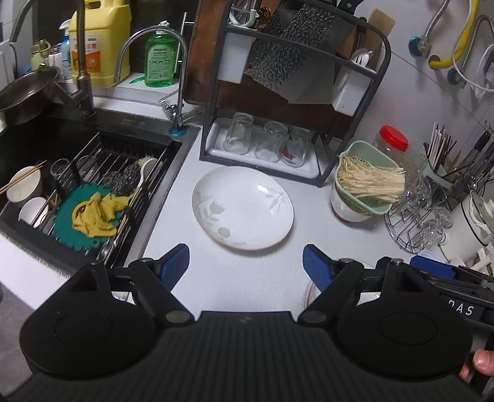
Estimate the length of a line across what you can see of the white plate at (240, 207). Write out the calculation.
Real size ~ 18.2 cm
Opposite edges: (193, 191), (291, 224)
Size in the image = sqrt((291 - 193)**2 + (224 - 191)**2) = 103 px
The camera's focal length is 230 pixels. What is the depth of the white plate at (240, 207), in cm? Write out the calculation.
Depth = focal length * real size / size in the image = 230 * 18.2 / 103 = 40.6 cm
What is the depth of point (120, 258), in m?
0.35
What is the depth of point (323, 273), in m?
0.11
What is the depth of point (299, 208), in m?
0.48
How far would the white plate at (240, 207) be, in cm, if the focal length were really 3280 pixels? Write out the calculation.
Depth = focal length * real size / size in the image = 3280 * 18.2 / 103 = 579.6 cm
